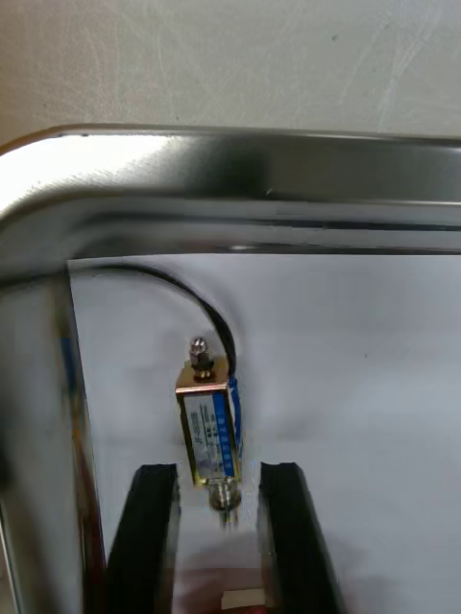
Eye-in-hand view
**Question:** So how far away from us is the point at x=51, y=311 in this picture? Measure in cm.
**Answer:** I'd say 9.4 centimeters.

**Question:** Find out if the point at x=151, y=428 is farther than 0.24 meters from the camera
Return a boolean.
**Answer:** false

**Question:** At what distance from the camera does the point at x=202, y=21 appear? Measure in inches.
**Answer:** Somewhere near 3.4 inches.

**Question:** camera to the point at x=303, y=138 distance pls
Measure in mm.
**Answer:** It's about 65 millimeters away.

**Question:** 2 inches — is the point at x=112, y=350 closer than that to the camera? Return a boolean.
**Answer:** false

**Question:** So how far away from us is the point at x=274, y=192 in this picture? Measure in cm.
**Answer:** The depth is 6.7 centimeters.

